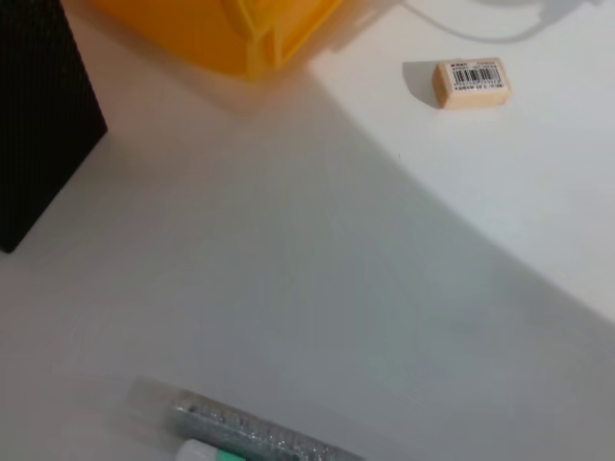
Hey, how wide's the small tan eraser? A rough figure will do. Don't use digits.
Answer: twenty-three millimetres
Along its longest axis, how long is the small tan eraser? A rough figure will do. Don't use digits.
Answer: thirty-four millimetres
